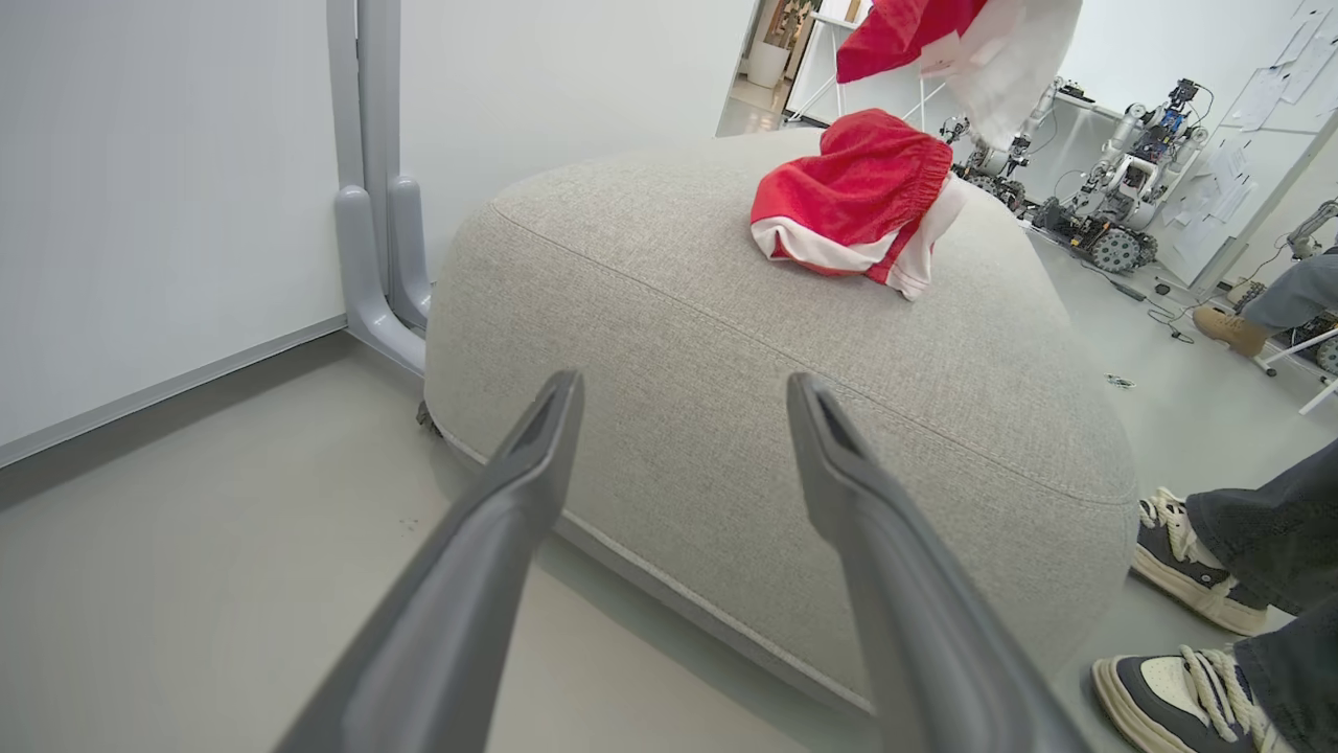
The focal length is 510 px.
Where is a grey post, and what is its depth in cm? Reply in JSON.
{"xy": [366, 210], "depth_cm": 57.2}
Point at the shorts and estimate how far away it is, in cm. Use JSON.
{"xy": [852, 199], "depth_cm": 34.8}
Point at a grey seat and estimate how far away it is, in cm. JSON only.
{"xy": [732, 345], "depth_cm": 33.2}
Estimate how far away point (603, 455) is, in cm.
38.0
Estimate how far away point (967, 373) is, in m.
0.33
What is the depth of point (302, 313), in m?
0.57
